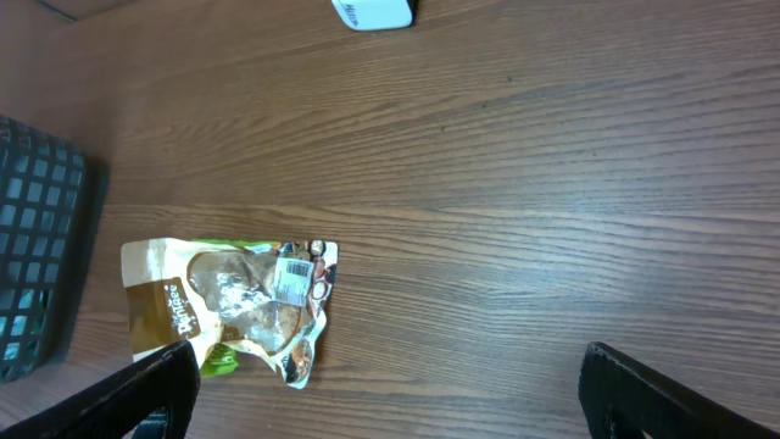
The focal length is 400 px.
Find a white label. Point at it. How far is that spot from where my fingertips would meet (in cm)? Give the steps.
Where the fingertips would meet: at (385, 362), depth ≈ 9.5 cm
White label: at (294, 268), depth ≈ 43.5 cm
Ahead = object depth - fingertip depth = 43.5 - 9.5 = 34.0 cm
Right of the fingertips ≈ -10.1 cm
Down from the fingertips ≈ 2.2 cm
Distance = √(ahead² + right² + down²) = √(34.0² + (-10.1)² + 2.2²) = 35.5 cm
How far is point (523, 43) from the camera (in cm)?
38.9
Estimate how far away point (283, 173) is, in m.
0.486
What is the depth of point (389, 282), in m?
0.401
